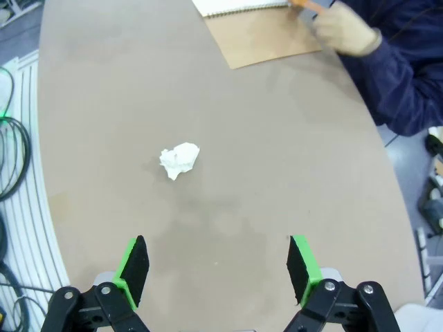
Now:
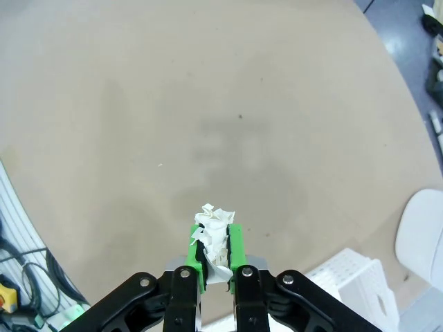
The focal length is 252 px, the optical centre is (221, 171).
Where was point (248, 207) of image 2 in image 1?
[278, 308]
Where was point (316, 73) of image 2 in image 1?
[349, 211]
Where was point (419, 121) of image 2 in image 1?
[414, 251]
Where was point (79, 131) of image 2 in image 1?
[146, 213]
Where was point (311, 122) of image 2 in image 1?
[337, 249]
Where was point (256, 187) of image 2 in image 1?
[287, 293]
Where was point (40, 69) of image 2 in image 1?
[116, 136]
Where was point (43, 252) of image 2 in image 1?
[48, 294]
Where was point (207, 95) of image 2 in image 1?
[267, 215]
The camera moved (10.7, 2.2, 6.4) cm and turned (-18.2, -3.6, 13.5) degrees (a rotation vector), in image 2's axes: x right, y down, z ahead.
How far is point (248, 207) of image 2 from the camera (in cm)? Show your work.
Match in image 1: (278, 308)
Lens distortion: too large to triangulate
Depth by eye: about 30.6 cm
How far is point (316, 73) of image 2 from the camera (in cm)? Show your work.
Match in image 1: (349, 211)
Lens distortion: too large to triangulate
Depth by eye: about 28.9 cm
